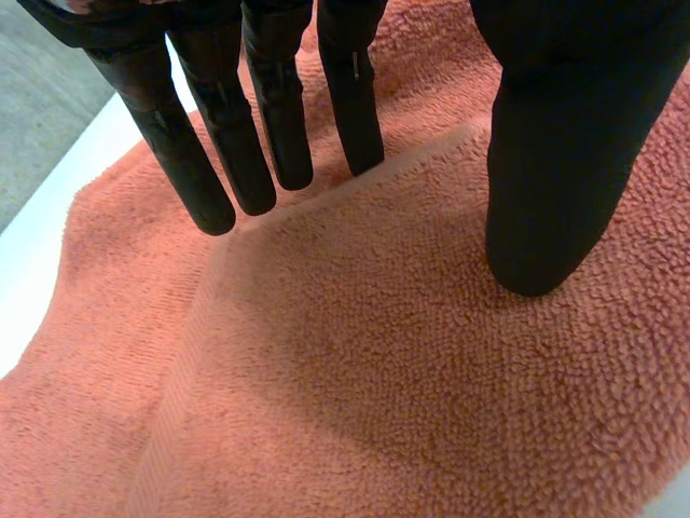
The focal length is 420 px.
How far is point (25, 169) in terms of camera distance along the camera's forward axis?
47.8 cm

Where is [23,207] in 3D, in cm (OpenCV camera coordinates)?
(-36.6, -6.2, 47.5)

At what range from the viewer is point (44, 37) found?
0.482 m

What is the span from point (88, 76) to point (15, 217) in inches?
7.64

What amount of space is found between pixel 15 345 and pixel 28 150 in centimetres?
30.6

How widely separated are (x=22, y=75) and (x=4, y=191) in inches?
5.18

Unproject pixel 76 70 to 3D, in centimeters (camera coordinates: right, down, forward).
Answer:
(-32.8, -23.3, 50.8)

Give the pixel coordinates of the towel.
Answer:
(377,357)

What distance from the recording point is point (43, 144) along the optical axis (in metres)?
0.489

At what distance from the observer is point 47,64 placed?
486 mm

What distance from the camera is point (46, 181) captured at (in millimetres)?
481

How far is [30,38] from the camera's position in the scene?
18.55 inches

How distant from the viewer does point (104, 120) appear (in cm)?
49.4

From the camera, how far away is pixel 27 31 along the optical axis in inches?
18.47
